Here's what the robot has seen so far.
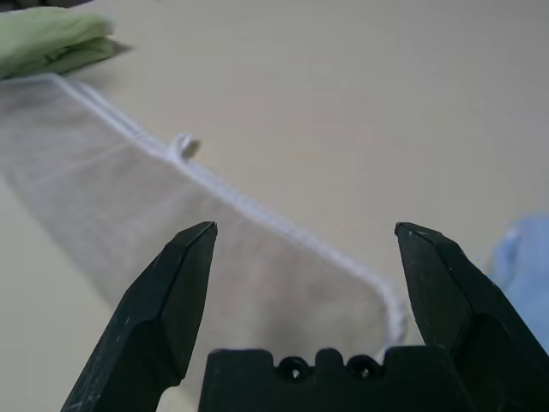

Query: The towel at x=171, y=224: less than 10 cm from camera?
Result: No
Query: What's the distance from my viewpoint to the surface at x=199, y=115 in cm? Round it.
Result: 36 cm
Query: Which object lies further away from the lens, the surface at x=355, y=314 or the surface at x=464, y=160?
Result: The surface at x=464, y=160
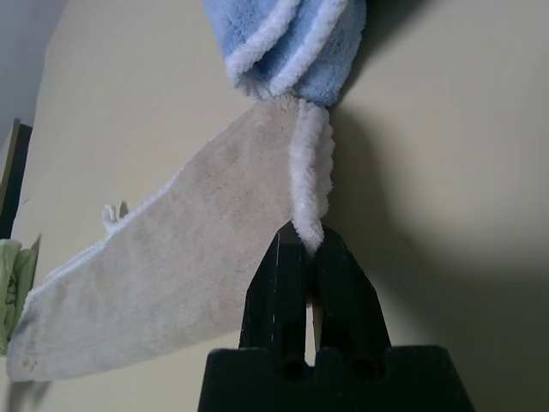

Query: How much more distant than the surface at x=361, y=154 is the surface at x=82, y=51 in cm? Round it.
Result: 55 cm
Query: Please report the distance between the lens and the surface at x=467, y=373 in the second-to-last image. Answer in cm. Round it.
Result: 8 cm
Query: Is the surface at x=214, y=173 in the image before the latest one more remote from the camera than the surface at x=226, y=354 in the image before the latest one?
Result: Yes
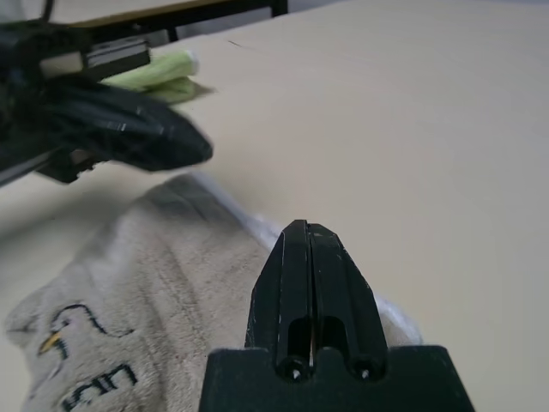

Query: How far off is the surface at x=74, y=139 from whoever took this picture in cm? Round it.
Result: 16 cm
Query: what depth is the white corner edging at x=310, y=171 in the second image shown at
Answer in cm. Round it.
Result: 13 cm
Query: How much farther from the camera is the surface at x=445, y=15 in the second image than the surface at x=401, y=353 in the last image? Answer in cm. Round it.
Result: 7 cm
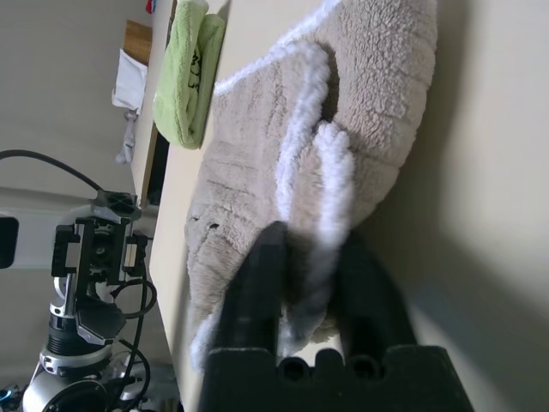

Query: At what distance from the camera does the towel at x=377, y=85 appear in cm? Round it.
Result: 10 cm
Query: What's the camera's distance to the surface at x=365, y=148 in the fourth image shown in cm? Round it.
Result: 10 cm
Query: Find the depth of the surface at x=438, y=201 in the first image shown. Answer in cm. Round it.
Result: 26 cm
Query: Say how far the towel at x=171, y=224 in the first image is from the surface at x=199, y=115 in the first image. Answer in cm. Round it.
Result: 16 cm
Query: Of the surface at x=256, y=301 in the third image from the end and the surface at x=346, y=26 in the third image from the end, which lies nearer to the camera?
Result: The surface at x=256, y=301 in the third image from the end
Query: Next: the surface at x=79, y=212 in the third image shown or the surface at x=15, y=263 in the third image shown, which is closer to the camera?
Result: The surface at x=15, y=263 in the third image shown
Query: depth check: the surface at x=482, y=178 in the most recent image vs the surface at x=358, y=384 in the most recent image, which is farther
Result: The surface at x=482, y=178 in the most recent image
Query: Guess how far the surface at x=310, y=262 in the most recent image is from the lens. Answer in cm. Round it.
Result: 10 cm
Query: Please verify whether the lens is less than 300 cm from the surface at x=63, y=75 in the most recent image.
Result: Yes
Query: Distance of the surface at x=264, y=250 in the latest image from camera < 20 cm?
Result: Yes
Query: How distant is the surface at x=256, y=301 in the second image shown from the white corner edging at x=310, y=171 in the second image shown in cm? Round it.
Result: 6 cm
